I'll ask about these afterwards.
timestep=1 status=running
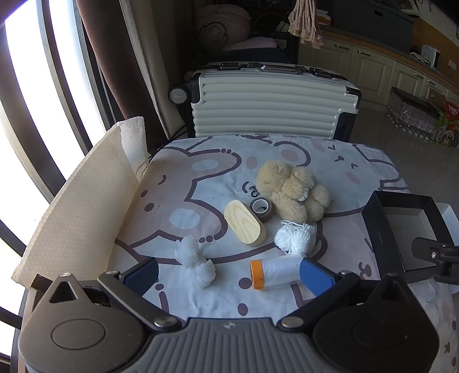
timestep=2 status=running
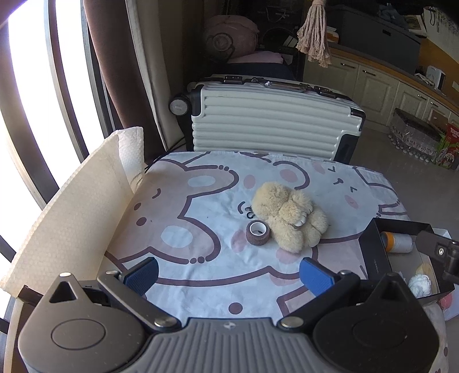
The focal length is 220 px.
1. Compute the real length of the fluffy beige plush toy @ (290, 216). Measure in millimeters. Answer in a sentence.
Lengthwise, the fluffy beige plush toy @ (290, 216) comes in at around 146 millimetres.
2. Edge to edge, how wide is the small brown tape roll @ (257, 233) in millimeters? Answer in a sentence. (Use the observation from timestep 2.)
A gripper closing on the small brown tape roll @ (257, 233) needs an opening of about 43 millimetres.
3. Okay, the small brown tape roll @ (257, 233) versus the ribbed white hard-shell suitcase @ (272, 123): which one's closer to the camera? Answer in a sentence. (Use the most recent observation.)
Out of the small brown tape roll @ (257, 233) and the ribbed white hard-shell suitcase @ (272, 123), closest to the camera is the small brown tape roll.
